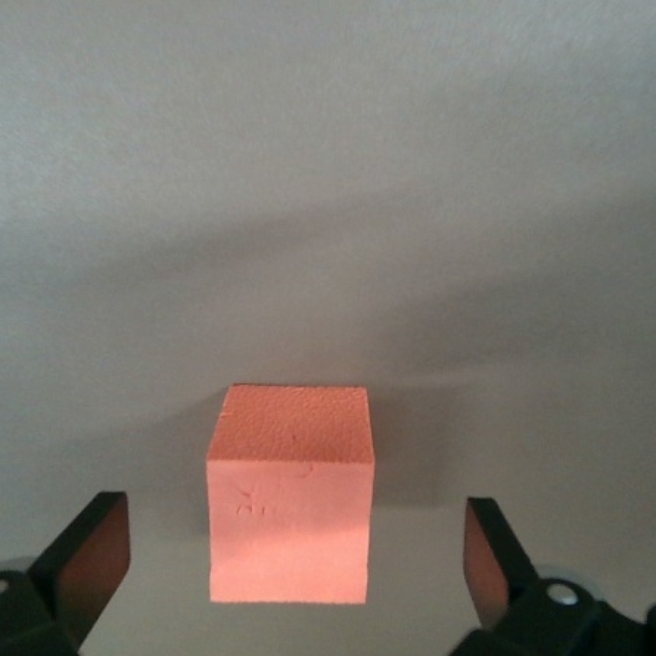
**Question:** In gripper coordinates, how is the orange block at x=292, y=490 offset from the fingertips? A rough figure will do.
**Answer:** 0.00 metres to the left / 0.00 metres up / 0.03 metres forward

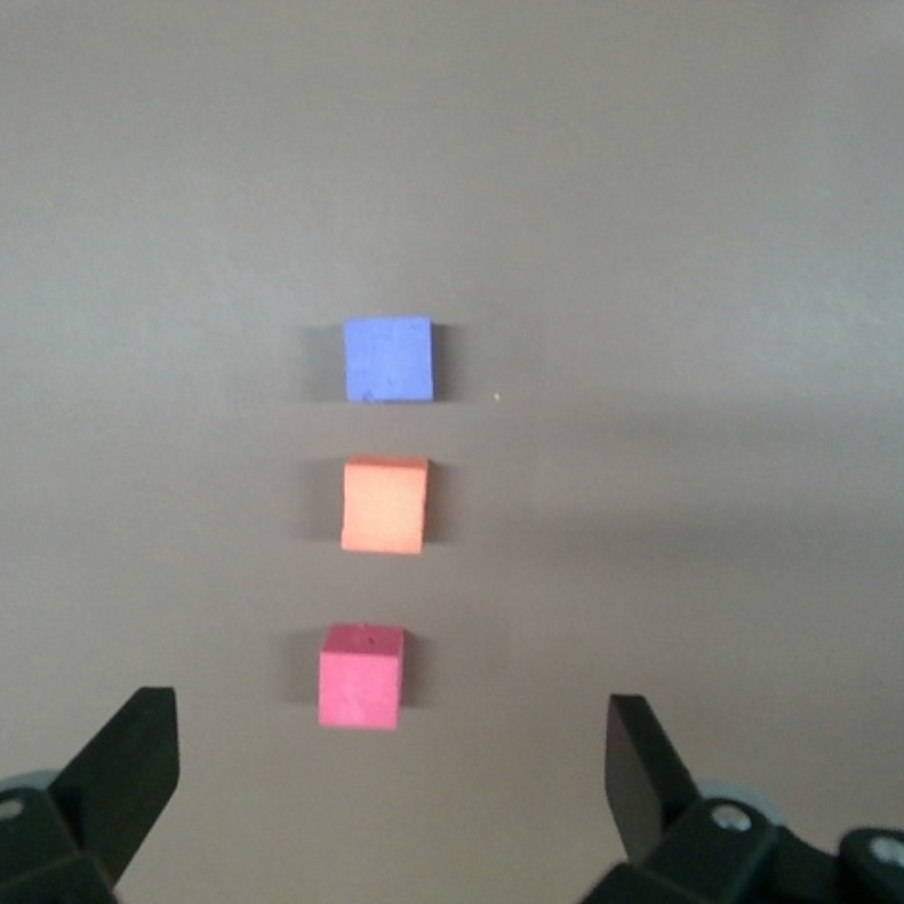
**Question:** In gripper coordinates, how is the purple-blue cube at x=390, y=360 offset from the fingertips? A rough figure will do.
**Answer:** 0.02 metres to the left / 0.10 metres up / 0.37 metres forward

